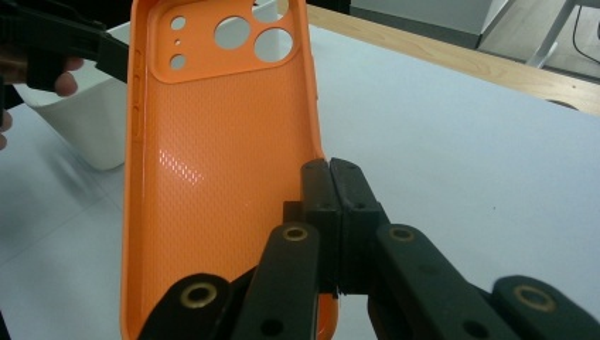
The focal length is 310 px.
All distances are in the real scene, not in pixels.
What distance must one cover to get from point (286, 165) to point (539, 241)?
8.75 inches

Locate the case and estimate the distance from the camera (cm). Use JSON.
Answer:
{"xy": [212, 176], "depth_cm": 15.4}

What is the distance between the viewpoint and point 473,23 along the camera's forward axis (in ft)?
4.68

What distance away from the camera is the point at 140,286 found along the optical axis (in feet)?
0.44

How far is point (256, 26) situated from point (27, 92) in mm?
237

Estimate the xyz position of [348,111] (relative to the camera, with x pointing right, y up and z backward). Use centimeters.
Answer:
(5.8, 6.8, -35.9)

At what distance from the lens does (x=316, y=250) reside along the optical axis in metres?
0.07

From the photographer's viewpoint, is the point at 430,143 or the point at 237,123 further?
the point at 430,143

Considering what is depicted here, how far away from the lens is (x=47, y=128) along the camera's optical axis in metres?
0.39

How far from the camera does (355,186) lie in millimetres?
91

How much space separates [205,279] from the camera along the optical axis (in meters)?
0.06

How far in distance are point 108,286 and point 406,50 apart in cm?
48.0

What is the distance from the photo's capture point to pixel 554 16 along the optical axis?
5.300 feet

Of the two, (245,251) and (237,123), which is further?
(237,123)

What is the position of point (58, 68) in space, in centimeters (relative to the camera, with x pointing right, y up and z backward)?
(-15.2, 6.4, -19.3)

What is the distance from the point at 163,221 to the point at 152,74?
8.5 centimetres

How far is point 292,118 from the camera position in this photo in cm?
15.8

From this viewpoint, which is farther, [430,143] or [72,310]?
[430,143]
